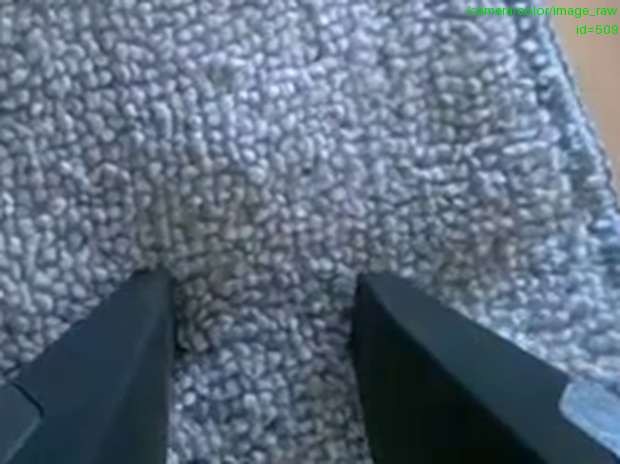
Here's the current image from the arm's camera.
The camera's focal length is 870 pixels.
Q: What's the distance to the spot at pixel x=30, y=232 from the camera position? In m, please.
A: Approximately 0.100 m.
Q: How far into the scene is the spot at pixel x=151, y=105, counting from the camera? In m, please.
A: Approximately 0.106 m.
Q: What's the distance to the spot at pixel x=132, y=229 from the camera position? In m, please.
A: Approximately 0.105 m.
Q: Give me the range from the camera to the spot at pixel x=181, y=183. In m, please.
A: Approximately 0.106 m.
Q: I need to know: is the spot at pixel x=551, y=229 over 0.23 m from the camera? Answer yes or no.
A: No.
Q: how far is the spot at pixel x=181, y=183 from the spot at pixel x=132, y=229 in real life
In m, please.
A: Approximately 0.008 m.
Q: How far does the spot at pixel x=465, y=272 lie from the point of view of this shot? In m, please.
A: Approximately 0.120 m.
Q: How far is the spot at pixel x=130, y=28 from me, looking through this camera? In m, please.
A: Approximately 0.106 m.
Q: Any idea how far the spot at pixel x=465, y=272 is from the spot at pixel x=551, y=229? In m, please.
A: Approximately 0.013 m.
